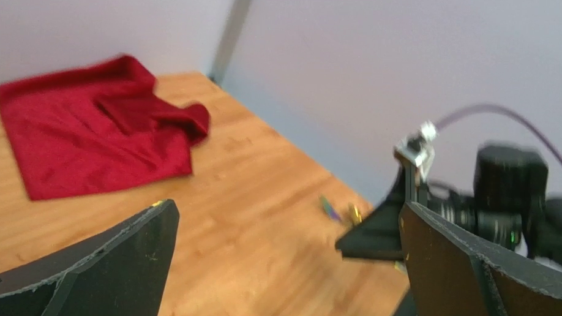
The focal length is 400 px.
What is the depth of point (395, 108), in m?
0.842
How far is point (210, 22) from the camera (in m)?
0.941
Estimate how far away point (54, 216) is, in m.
0.507
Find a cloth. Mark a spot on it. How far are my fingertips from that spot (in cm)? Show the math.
Where the fingertips would meet: pixel (288, 212), depth ≈ 14.9 cm
Cloth: pixel (101, 138), depth ≈ 64.4 cm
Forward = object depth - fingertip depth = 64.4 - 14.9 = 49.5 cm
Right of the fingertips ≈ -30.7 cm
Down from the fingertips ≈ -5.7 cm
Total distance = √(forward² + right² + down²) = √(49.5² + (-30.7)² + (-5.7)²) = 58.5 cm
